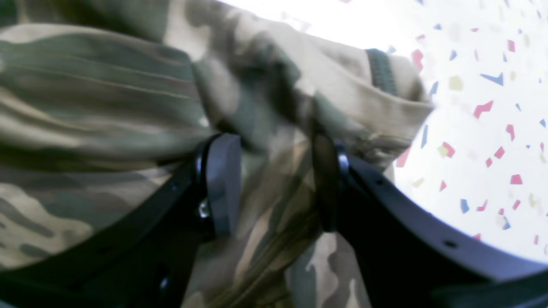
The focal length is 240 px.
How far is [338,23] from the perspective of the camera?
0.15m

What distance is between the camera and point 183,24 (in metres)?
0.10

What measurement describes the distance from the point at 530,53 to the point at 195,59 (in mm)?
276

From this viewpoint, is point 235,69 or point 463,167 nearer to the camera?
point 235,69

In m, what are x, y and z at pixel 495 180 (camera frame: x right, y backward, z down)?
(0.171, -0.180, 0.020)

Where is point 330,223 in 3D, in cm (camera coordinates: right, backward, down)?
(2.2, -9.2, 2.7)

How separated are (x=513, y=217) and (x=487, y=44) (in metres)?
0.14

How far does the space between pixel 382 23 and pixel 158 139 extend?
158 millimetres

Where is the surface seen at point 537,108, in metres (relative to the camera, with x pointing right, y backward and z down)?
(0.225, -0.197, -0.040)

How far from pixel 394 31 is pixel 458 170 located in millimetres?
110

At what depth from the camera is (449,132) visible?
0.17 metres

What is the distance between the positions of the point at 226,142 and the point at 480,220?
0.653ft

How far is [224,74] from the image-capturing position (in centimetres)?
10.4

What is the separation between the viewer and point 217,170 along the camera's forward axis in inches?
3.28

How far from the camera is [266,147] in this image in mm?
108

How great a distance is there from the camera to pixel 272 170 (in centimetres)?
10.8

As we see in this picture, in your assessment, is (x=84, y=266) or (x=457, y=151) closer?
(x=84, y=266)

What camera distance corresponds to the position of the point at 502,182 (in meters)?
0.18

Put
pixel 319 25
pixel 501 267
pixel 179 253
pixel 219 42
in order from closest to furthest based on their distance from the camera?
1. pixel 501 267
2. pixel 179 253
3. pixel 219 42
4. pixel 319 25

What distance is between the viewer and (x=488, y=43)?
184mm

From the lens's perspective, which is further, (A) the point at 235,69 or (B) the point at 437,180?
(B) the point at 437,180

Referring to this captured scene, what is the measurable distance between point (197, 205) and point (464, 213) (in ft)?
0.62

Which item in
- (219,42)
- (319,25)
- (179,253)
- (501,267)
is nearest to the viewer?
(501,267)
